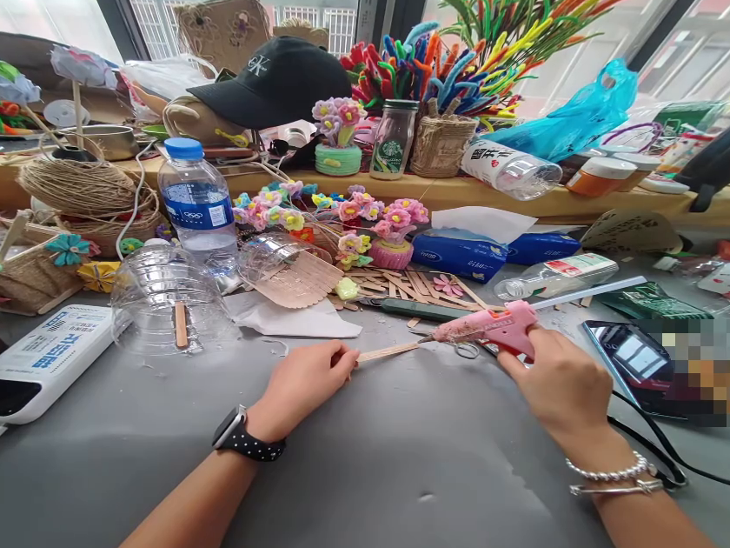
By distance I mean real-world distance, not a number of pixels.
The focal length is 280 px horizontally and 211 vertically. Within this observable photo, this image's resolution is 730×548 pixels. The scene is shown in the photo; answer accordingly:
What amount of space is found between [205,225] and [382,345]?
282 millimetres

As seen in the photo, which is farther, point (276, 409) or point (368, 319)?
point (368, 319)

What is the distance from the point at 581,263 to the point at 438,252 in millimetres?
208

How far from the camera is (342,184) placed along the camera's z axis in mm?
436

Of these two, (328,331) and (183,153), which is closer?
(183,153)

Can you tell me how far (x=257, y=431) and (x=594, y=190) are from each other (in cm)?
60.0

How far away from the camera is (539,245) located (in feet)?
1.660

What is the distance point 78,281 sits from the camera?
316mm

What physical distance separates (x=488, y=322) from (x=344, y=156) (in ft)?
1.154

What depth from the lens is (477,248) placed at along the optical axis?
435 mm

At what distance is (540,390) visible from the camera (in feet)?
0.774

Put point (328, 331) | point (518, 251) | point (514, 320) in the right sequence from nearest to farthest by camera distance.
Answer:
point (514, 320), point (328, 331), point (518, 251)

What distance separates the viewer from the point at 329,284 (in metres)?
0.380

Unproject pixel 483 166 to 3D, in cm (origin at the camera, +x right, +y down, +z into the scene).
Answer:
(17.3, -21.2, 44.6)

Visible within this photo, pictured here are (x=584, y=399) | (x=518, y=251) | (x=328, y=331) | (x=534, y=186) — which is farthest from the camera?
(x=518, y=251)

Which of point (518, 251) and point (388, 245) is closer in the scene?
point (388, 245)

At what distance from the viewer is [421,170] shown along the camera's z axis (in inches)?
18.55

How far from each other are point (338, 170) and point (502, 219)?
10.15 inches

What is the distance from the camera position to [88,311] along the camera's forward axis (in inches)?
10.67

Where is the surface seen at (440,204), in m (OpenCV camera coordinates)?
(0.121, -0.151, 0.479)

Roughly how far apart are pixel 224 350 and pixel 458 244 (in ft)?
1.241

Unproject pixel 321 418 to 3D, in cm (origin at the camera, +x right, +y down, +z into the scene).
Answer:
(-4.0, 17.5, 23.9)

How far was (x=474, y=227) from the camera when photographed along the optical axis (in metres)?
0.456
